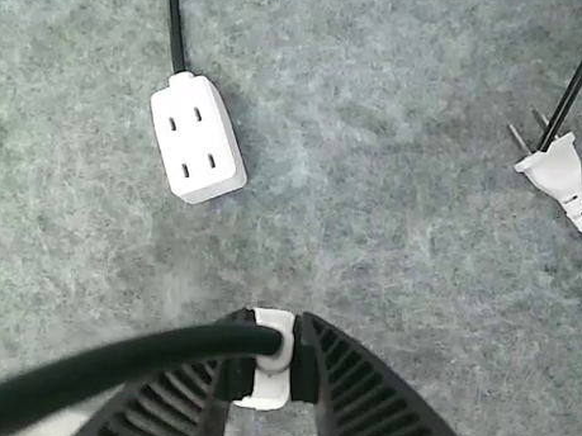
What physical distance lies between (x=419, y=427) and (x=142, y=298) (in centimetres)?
19.5

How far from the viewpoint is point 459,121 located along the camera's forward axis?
243 mm

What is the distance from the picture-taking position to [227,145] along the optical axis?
0.790 feet

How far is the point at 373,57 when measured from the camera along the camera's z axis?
252 mm

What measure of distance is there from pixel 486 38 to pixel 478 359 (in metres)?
0.136

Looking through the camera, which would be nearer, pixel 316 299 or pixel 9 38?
pixel 316 299

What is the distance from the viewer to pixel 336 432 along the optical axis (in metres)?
0.094

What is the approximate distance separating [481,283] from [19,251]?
8.45 inches

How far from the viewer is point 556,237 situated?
23.1 cm

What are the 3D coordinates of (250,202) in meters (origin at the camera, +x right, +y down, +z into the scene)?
(-0.018, -0.007, 0.259)

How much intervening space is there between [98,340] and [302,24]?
172 millimetres

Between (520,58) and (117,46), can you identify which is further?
(117,46)

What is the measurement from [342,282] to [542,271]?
8.3 cm

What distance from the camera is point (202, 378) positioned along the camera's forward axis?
0.357ft

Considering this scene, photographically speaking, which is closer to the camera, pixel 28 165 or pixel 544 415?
pixel 544 415

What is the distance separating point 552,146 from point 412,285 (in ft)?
0.261

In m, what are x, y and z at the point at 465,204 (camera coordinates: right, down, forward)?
(0.074, -0.006, 0.239)

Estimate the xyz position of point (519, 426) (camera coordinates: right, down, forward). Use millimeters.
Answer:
(94, 86, 229)

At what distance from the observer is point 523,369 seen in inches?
9.05

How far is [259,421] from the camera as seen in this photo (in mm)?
252

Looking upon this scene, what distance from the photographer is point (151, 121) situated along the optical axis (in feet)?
0.891
